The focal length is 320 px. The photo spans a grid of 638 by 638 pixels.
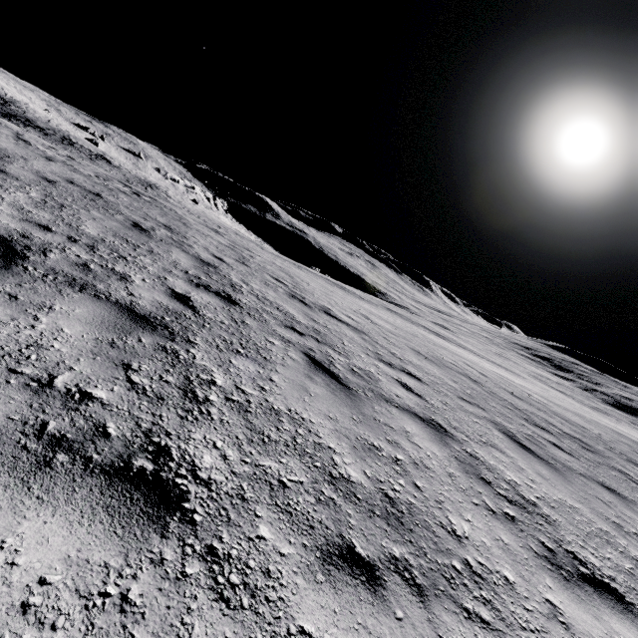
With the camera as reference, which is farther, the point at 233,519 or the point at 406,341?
the point at 406,341

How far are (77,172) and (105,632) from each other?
1253 cm

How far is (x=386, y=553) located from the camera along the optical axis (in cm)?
218

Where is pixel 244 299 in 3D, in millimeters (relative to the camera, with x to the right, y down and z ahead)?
(-1430, -374, 6141)

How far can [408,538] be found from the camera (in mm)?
2404

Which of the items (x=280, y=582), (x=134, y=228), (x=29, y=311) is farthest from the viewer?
(x=134, y=228)

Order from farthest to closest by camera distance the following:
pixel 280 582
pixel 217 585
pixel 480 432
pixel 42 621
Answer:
1. pixel 480 432
2. pixel 280 582
3. pixel 217 585
4. pixel 42 621

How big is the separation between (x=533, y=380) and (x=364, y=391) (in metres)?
61.5

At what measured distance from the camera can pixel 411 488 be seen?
300 centimetres

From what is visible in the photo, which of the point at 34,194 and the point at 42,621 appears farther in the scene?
the point at 34,194

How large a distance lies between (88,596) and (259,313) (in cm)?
465

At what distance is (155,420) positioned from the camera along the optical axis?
7.61 feet

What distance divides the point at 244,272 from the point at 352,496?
6.84 metres

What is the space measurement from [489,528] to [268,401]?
2419mm

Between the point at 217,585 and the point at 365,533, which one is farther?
the point at 365,533

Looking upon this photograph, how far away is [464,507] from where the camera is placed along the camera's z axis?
123 inches

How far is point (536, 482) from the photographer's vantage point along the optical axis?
4562 millimetres

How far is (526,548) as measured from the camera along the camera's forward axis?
2.98 metres

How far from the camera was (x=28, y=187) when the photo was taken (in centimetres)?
614

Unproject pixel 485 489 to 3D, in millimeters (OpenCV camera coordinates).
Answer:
(1913, 1958, 3654)

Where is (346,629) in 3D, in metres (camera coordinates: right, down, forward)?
(0.14, 1.57, 1.61)

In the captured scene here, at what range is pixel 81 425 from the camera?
6.57 feet

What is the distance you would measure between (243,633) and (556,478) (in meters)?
5.65
